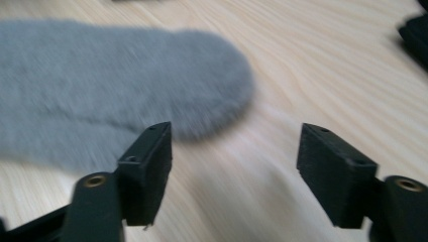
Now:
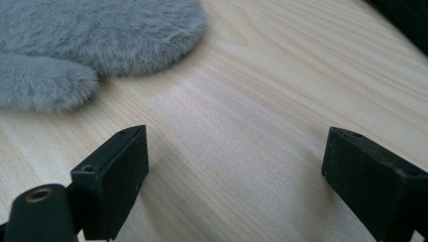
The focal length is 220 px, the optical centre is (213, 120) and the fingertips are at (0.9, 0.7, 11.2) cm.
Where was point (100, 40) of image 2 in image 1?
[155, 111]
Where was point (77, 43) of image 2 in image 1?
[133, 113]
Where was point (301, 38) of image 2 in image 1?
[347, 106]
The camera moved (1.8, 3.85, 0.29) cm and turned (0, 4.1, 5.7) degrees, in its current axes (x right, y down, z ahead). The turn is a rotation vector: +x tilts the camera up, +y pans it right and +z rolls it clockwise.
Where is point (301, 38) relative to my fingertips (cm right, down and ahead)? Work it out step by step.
Same point in image 1: (347, 106)
Lens distortion: small
Without the rotation = (347, 106) rotated by (0, -4.1, -5.7) degrees = (324, 95)
Shift in y = 95 - 38 = 57 px
Pixels from centre = 95 - 120 = -25 px
Depth = (focal length × move down - pixels from centre × move ahead) / shift = (220 × 3.85 - (-25) × 0.29) / 57 = (847 - (-7.25)) / 57 = 854.25 / 57 = 15.0 cm
Right of the camera = (x - centre x) × depth / focal length = (301 - 213) × 15.0 / 220 = 6.0 cm
Down from the camera = (y - centre y) × depth / focal length = (38 - 120) × 15.0 / 220 = -5.6 cm
Offset = (right, down, depth) - fingertips = (6.0, -5.6, 15.0) - (0.9, 0.7, 11.2) = (5.1, -6.3, 3.8) cm
Between the fingers? no
